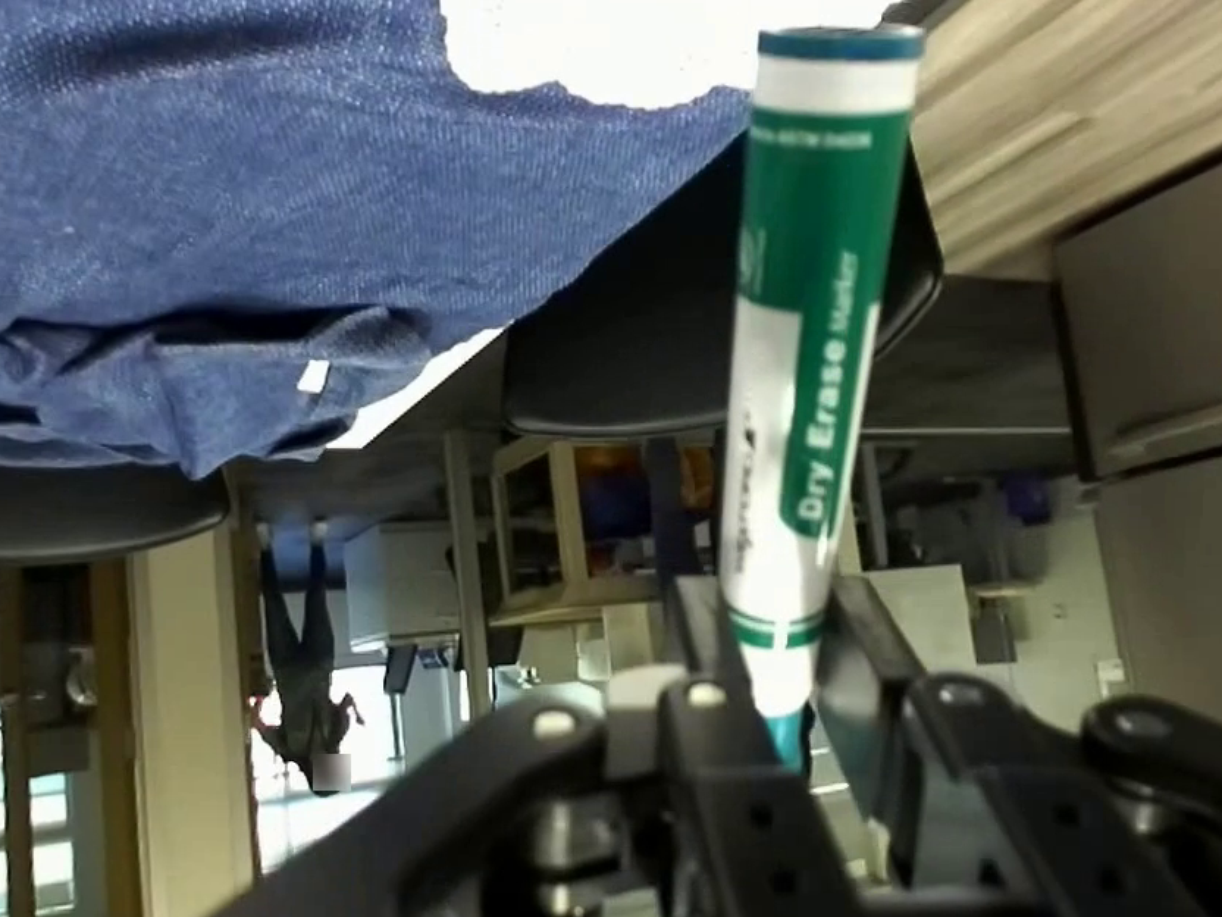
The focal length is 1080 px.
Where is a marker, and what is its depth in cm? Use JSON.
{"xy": [833, 97], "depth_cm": 12.2}
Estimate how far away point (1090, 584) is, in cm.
606.6
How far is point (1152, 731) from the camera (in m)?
0.119
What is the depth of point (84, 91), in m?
0.483
